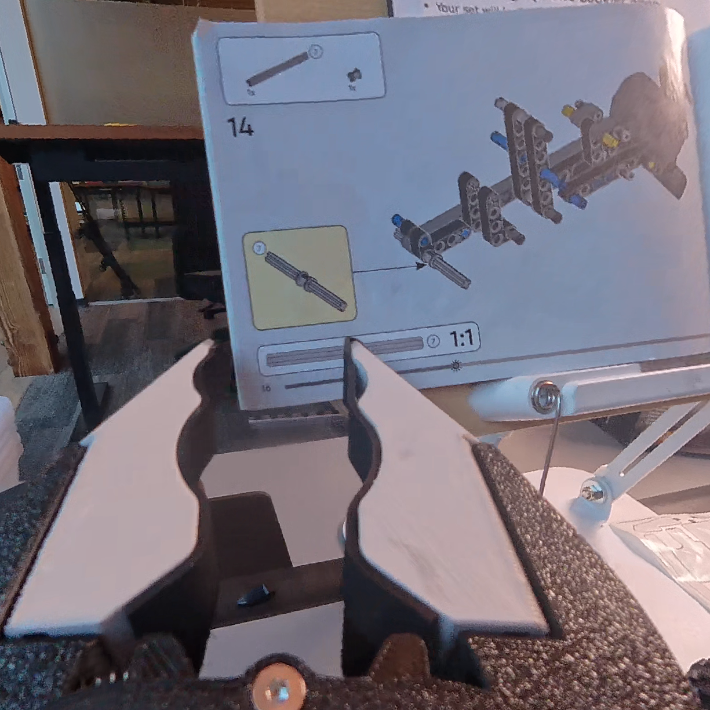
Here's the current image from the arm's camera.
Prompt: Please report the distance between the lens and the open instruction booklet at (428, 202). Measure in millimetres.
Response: approximately 170 mm

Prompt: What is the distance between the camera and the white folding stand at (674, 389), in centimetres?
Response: approximately 18.4 cm

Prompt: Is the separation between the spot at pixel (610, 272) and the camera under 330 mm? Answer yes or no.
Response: yes

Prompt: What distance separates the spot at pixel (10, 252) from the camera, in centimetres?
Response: approximately 189.3 cm

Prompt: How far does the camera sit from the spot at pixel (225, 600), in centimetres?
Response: approximately 26.1 cm

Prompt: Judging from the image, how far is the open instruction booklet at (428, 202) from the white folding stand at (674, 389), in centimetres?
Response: approximately 11.0 cm

